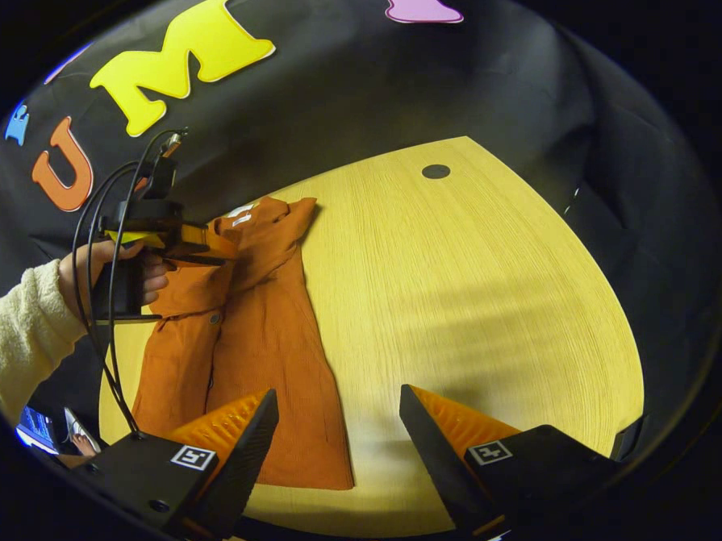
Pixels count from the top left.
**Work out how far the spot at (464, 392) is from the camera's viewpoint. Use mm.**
About 215 mm

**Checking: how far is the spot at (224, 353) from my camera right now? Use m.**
About 0.330 m

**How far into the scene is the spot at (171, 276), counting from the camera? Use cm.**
About 48.4 cm

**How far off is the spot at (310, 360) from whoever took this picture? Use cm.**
About 28.9 cm

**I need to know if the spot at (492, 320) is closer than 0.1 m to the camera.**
No

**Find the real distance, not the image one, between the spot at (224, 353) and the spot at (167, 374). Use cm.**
About 16.7 cm

